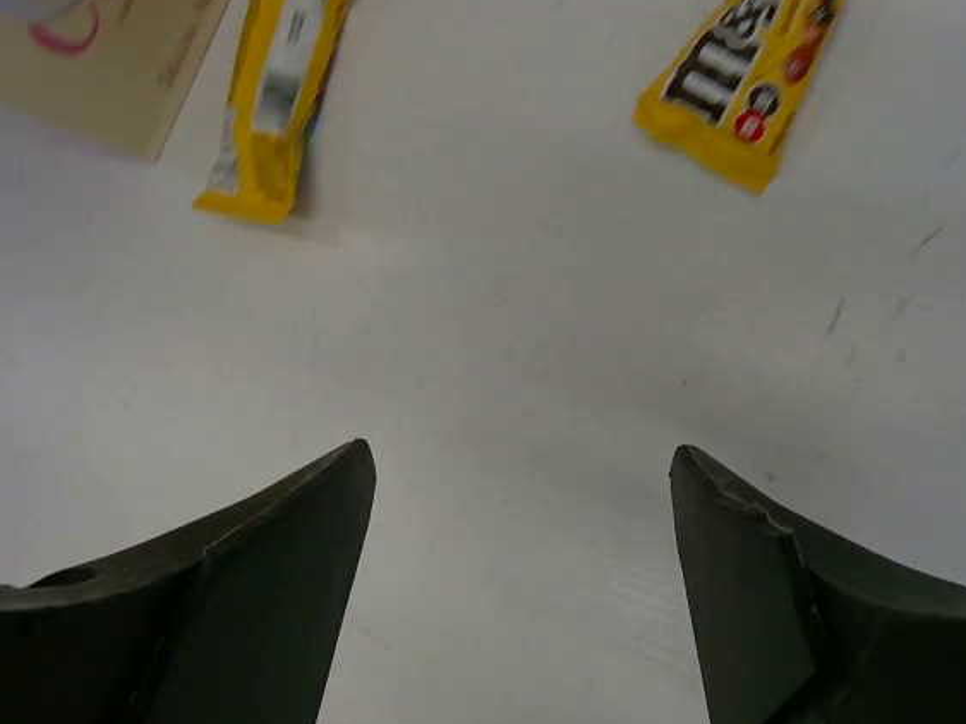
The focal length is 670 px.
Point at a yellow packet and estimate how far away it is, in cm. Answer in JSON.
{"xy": [723, 105], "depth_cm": 26.3}
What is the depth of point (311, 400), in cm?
34.6
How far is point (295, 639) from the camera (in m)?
0.106
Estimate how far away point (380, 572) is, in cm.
33.1
